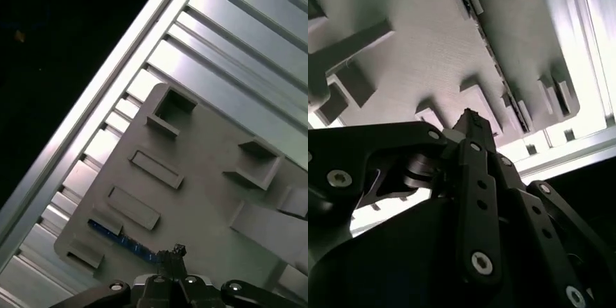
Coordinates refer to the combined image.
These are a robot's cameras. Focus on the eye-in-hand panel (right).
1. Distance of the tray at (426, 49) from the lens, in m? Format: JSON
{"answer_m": 0.230}
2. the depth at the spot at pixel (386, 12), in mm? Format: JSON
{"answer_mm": 215}
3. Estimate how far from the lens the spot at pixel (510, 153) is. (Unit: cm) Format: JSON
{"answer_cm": 29.4}
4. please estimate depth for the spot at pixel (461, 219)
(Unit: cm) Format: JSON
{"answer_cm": 7.8}
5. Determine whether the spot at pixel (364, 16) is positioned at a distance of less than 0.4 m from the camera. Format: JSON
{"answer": true}
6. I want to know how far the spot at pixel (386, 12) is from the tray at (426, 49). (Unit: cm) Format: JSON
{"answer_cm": 4.2}
